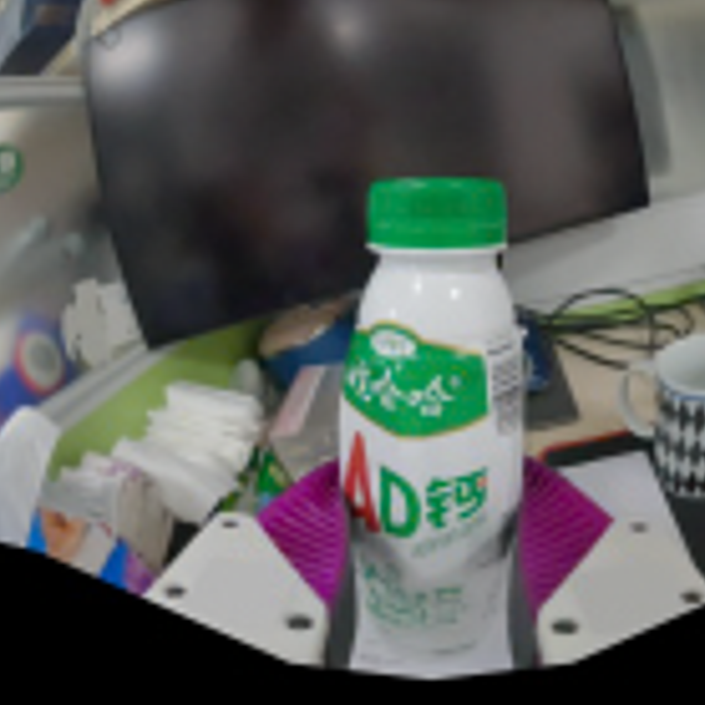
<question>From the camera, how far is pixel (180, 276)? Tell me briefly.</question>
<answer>From where the picture was taken, pixel (180, 276) is about 17.7in away.</answer>
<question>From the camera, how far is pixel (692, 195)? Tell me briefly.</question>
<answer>From where the picture was taken, pixel (692, 195) is about 17.5in away.</answer>
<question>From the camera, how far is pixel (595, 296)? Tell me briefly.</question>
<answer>From where the picture was taken, pixel (595, 296) is about 21.2in away.</answer>
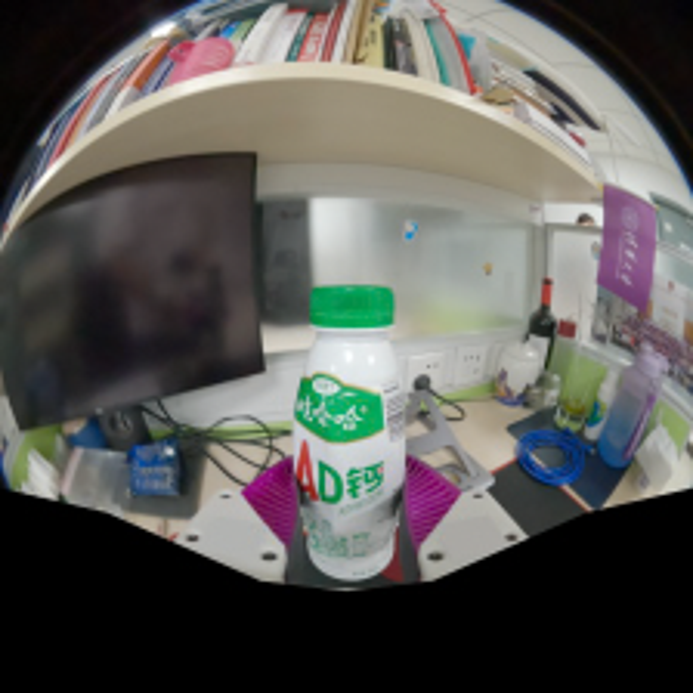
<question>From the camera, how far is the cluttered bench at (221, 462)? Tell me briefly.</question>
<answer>From where the picture was taken, the cluttered bench at (221, 462) is about 17.0in away.</answer>
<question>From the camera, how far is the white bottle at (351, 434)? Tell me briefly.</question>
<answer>From where the picture was taken, the white bottle at (351, 434) is about 3.6in away.</answer>
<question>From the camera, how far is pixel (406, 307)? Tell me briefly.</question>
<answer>From where the picture was taken, pixel (406, 307) is about 21.3in away.</answer>
